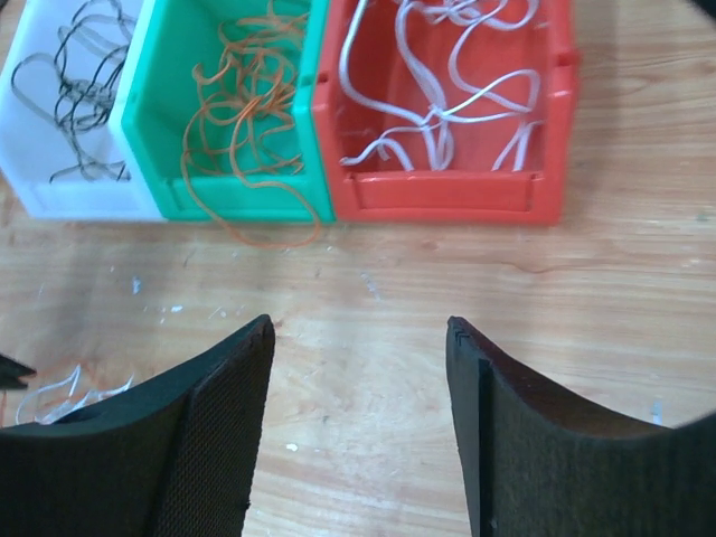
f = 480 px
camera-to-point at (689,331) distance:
225 millimeters
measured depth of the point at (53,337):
364 millimeters
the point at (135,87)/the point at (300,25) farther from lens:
The point at (300,25)
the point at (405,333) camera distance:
273 millimeters
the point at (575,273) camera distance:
250 millimeters
